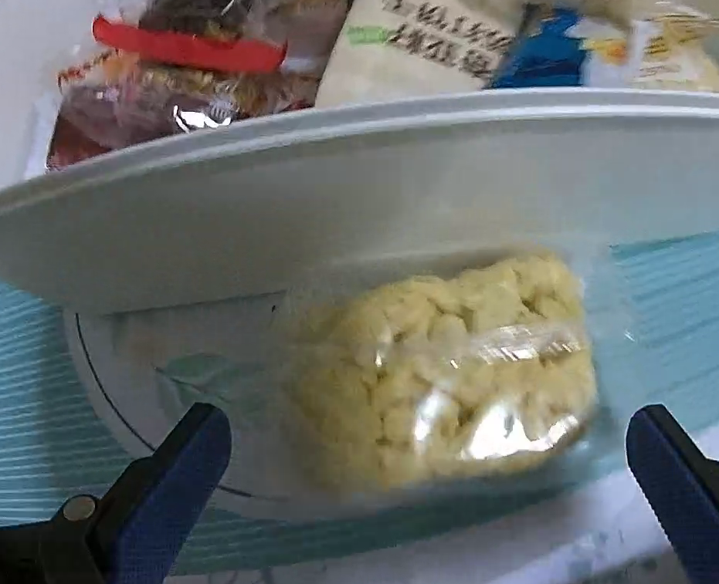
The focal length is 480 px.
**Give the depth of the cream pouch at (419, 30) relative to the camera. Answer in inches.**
5.0 in

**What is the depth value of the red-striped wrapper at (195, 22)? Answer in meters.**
0.129 m

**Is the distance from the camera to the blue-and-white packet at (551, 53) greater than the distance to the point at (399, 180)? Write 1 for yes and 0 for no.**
1

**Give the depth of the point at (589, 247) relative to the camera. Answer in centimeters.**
14.1 cm

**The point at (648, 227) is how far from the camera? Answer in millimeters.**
129 mm

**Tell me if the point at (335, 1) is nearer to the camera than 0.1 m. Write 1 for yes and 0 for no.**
0

